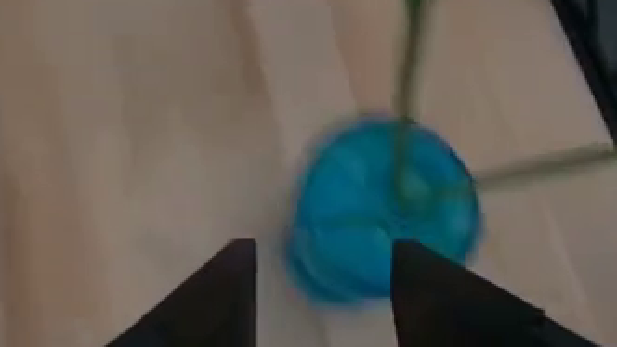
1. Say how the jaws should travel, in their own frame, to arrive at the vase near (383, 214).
Right 27 mm, down 31 mm and forward 94 mm.
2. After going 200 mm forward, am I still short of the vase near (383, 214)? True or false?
False.
